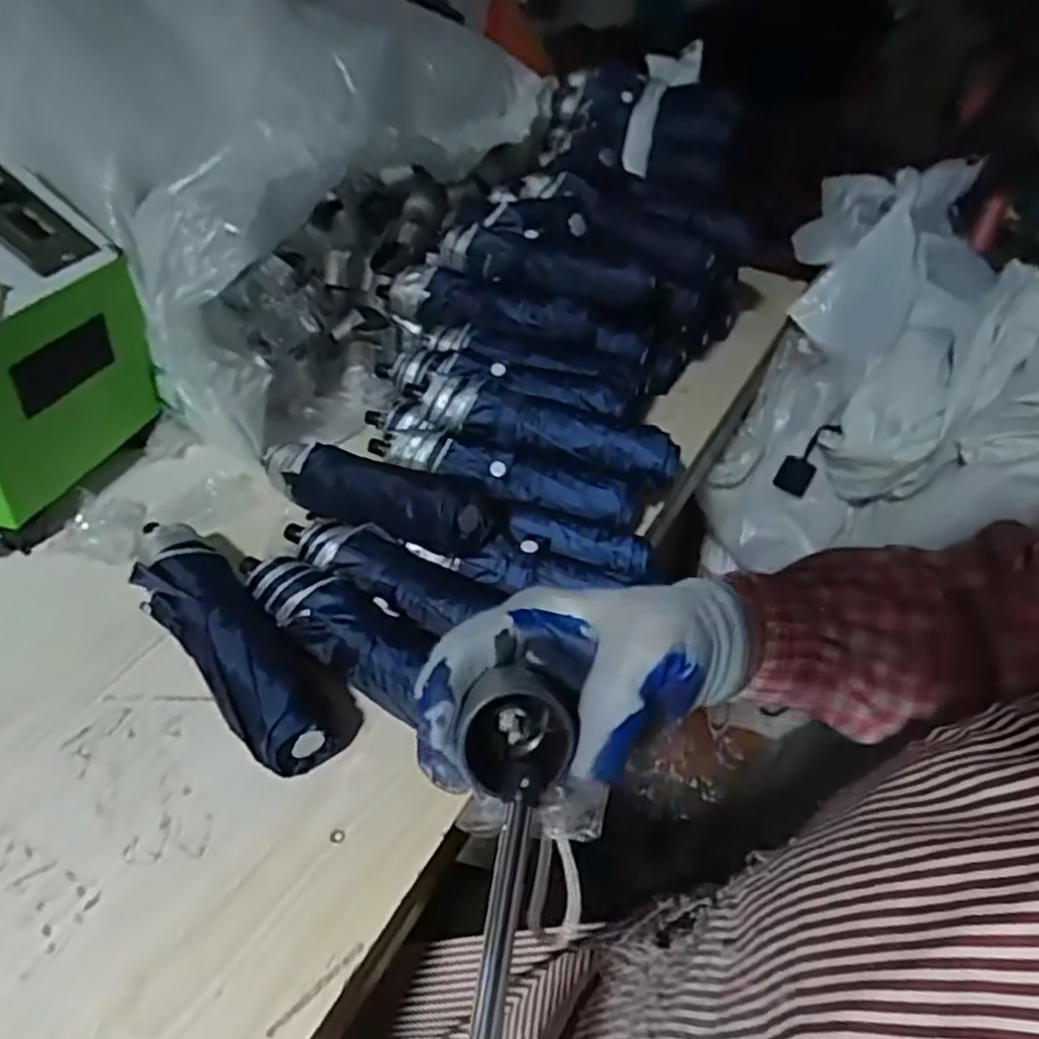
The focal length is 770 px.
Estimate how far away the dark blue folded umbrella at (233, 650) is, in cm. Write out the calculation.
Endpoints: (142, 531), (344, 750)
Physical size ≈ 19.1 cm
Size in the image = sqrt((344 - 142)^2 + (750 - 531)^2) = 298 px
Depth = focal length * physical size / size in the image = 770 * 19.1 / 298 = 49.4 cm
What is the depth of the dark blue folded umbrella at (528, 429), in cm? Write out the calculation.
Endpoints: (406, 384), (681, 460)
Physical size ≈ 23.2 cm
Size in the image = sqrt((681 - 406)^2 + (460 - 384)^2) = 285 px
Depth = focal length * physical size / size in the image = 770 * 23.2 / 285 = 62.7 cm
